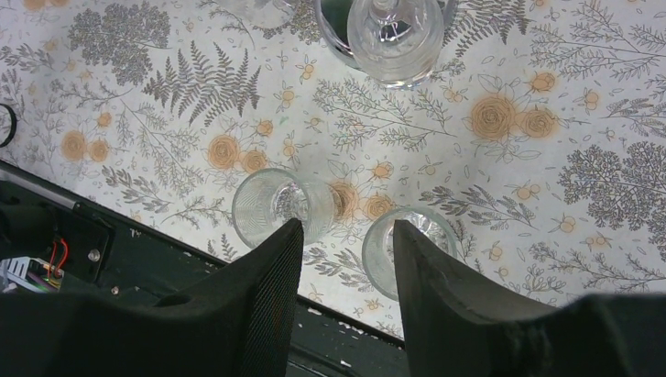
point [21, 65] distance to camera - 54.6 cm
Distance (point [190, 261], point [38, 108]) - 30.5 cm
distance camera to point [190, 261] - 46.0 cm
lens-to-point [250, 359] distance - 7.4 cm
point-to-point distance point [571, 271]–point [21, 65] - 71.0 cm
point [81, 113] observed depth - 51.4 cm
